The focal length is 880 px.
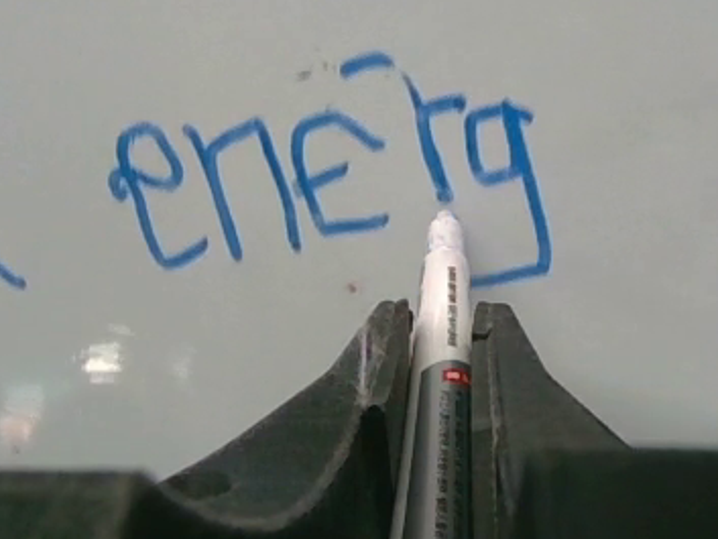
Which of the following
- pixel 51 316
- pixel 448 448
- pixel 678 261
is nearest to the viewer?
pixel 448 448

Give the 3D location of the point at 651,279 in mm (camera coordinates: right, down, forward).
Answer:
(68, 2, 196)

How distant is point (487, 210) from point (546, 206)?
0.046ft

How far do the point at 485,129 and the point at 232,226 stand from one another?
68mm

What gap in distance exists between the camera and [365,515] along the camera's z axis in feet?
0.287

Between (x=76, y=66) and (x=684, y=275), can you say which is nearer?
(x=684, y=275)

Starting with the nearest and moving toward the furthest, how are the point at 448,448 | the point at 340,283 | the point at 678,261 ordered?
1. the point at 448,448
2. the point at 678,261
3. the point at 340,283

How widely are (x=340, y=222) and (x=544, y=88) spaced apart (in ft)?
0.194

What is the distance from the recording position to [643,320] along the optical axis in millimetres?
200

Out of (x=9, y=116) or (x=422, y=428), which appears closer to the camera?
(x=422, y=428)

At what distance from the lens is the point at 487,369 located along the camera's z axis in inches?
4.29

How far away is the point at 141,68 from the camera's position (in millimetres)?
218

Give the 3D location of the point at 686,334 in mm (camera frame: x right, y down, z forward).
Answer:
(76, 15, 198)

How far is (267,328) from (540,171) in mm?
81

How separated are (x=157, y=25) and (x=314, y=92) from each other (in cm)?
4.1

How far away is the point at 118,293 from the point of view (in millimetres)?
240

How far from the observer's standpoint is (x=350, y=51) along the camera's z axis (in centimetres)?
20.3

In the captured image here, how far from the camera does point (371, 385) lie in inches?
4.15

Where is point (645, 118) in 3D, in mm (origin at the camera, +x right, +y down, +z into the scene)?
(63, -33, 186)

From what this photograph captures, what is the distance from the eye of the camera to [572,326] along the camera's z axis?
206 millimetres

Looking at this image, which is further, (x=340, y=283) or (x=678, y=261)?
(x=340, y=283)

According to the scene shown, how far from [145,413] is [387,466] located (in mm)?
157

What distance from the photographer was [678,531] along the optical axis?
0.104ft
